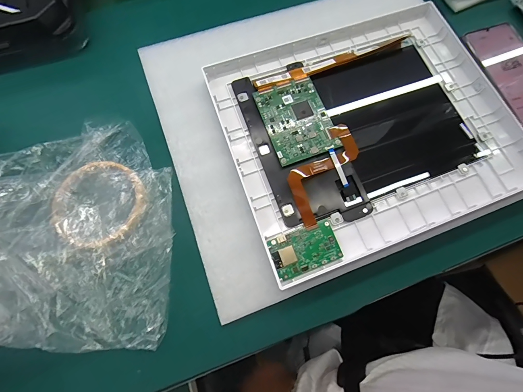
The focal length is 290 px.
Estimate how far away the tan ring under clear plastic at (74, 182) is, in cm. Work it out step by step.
Opposite edges: (51, 204), (147, 204)
Physical size ≈ 9.5 cm
Apparent size = 147 − 51 = 96 px
Depth = focal length × physical size ÷ apparent size = 290 × 9.5 ÷ 96 = 28.7 cm
